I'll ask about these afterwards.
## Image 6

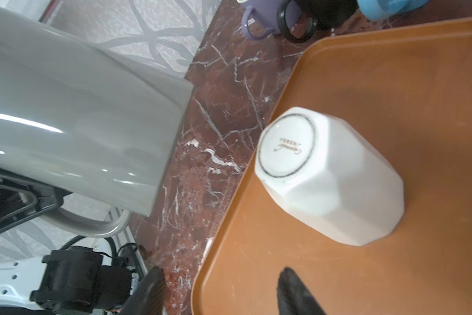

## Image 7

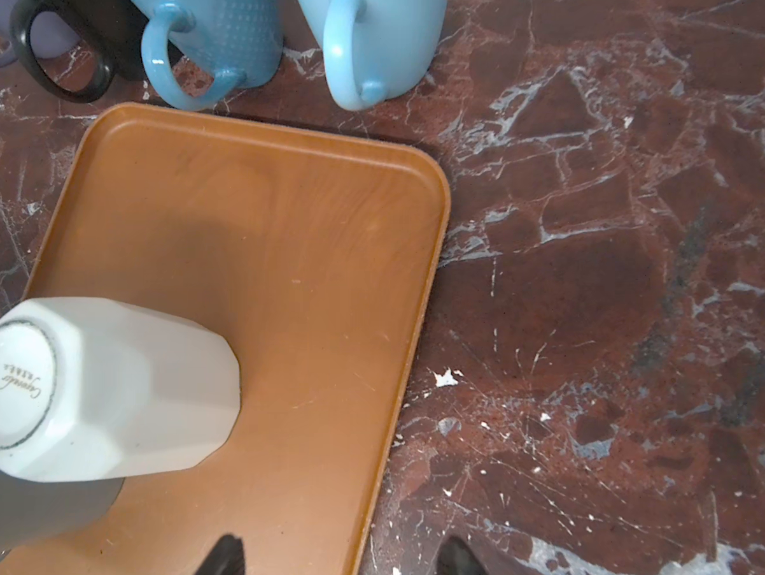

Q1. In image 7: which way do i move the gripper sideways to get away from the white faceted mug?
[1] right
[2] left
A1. 1

